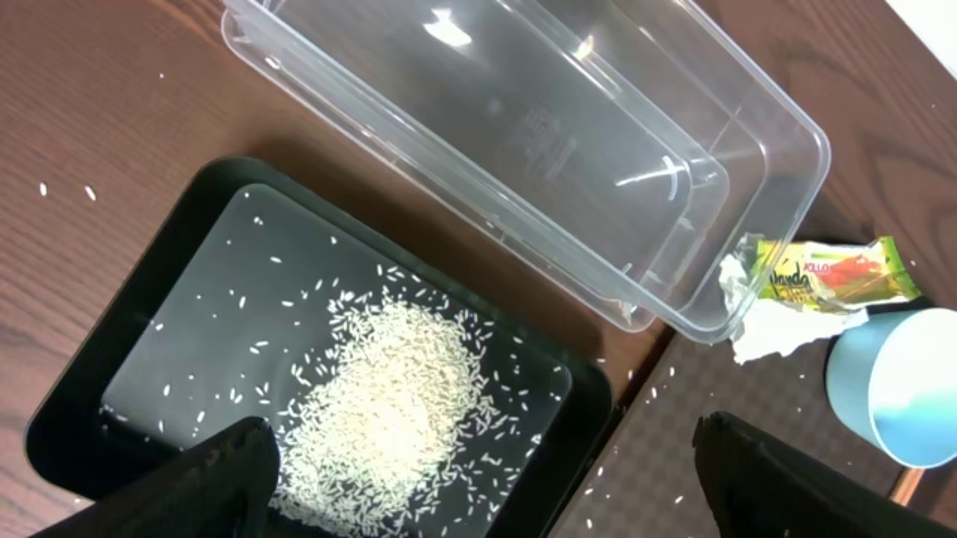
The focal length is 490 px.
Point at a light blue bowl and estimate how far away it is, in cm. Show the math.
Pixel: (869, 365)
Edges: (891, 314), (891, 456)
Size in pixels = 456 − 314 = 142 px
Physical size ≈ 10.7 cm
Distance from the camera = focal length × physical size ÷ size in pixels = 490 × 10.7 ÷ 142 = 36.9 cm
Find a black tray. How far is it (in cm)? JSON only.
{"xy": [94, 447], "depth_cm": 26.2}
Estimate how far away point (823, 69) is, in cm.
37.9
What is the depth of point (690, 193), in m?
0.348
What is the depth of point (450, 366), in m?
0.314
